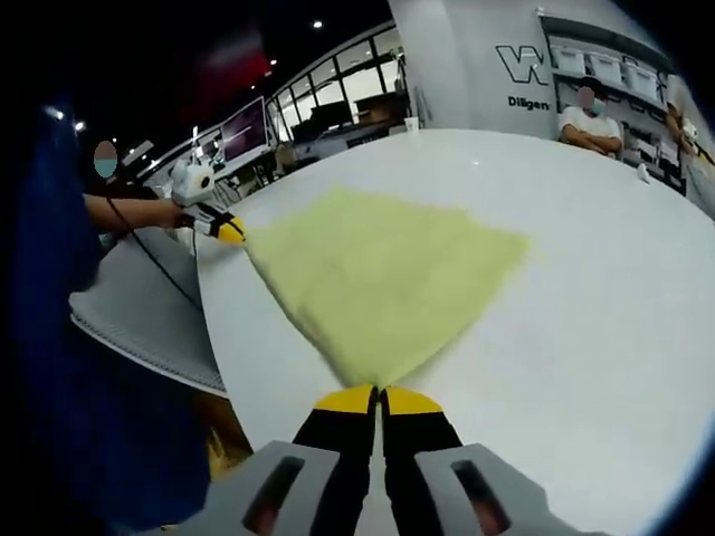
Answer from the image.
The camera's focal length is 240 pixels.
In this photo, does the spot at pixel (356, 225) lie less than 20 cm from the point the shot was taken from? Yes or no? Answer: No.
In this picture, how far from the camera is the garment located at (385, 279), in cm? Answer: The garment located at (385, 279) sits 21.8 cm from the camera.
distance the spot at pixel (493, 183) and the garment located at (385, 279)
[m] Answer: Going straight from the spot at pixel (493, 183) to the garment located at (385, 279) covers 0.289 m.
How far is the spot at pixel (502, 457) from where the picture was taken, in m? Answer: Measured from the camera, the spot at pixel (502, 457) is 0.088 m away.
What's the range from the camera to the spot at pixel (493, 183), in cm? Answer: The spot at pixel (493, 183) is at a depth of 34.7 cm.
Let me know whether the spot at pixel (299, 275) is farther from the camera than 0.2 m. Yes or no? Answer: Yes.
